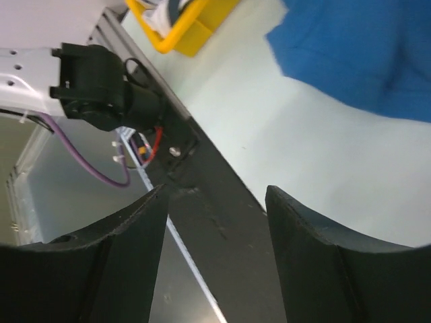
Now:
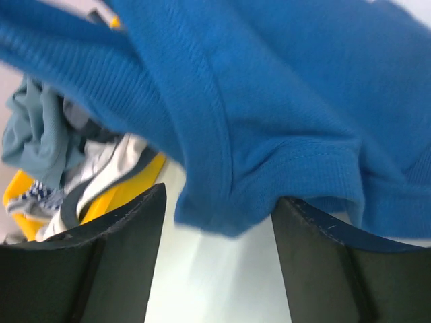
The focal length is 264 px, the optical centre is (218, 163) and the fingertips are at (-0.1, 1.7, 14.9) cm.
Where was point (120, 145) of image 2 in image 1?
out of view
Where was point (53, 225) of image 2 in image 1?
[159, 12]
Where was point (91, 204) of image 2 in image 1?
[189, 4]
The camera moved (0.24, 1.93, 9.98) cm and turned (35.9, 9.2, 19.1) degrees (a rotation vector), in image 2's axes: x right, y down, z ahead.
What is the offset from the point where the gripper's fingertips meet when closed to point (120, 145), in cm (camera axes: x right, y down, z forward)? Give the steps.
In image 1: out of view, so can't triangulate
Depth ≈ 26.2 cm
Right of the camera = (x - centre x) · depth / focal length = (120 - 218) · 26.2 / 264 = -9.7 cm
Down from the camera = (y - centre y) · depth / focal length = (145 - 163) · 26.2 / 264 = -1.8 cm
From the fingertips = (right, down, depth) - fingertips = (-9.7, -1.8, 26.2) - (-0.1, 1.7, 14.9) = (-9.6, -3.5, 11.3) cm
Between the fingers? no
